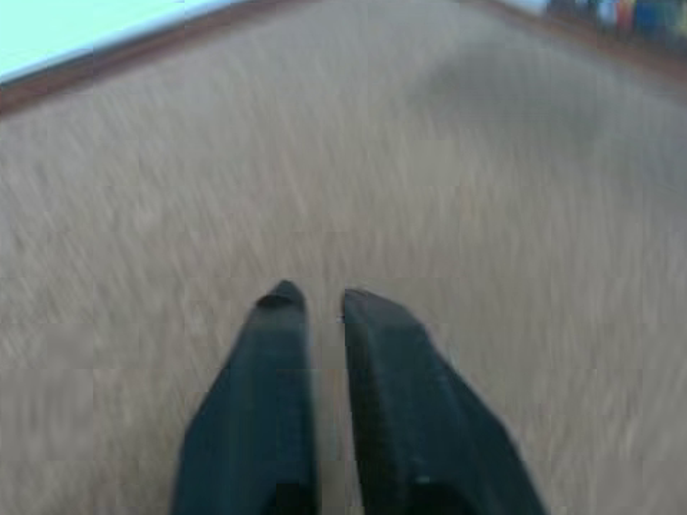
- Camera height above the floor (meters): 0.118
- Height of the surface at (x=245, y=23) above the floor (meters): 0.000
